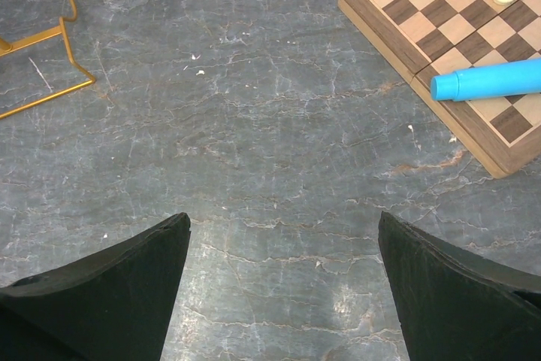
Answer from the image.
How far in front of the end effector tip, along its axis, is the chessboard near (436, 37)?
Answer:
27.3 cm.
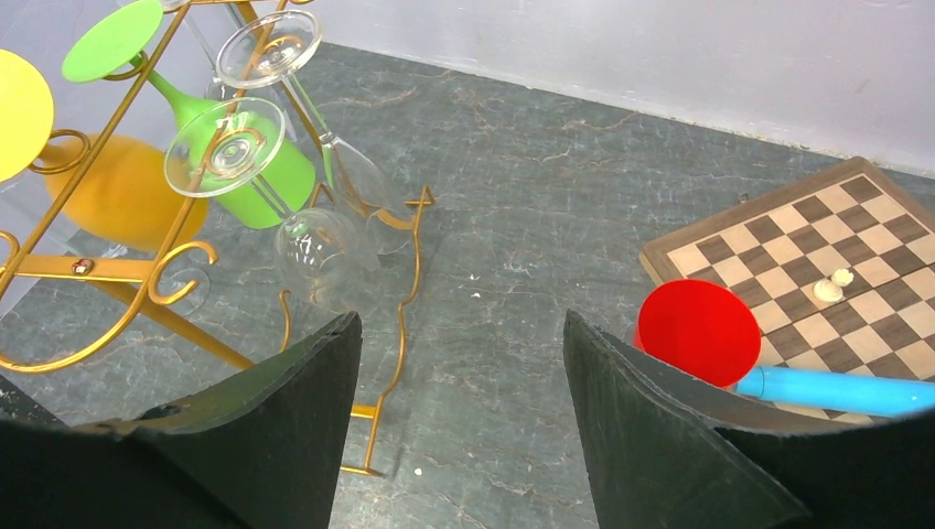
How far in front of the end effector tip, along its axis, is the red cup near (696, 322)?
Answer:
12.2 cm.
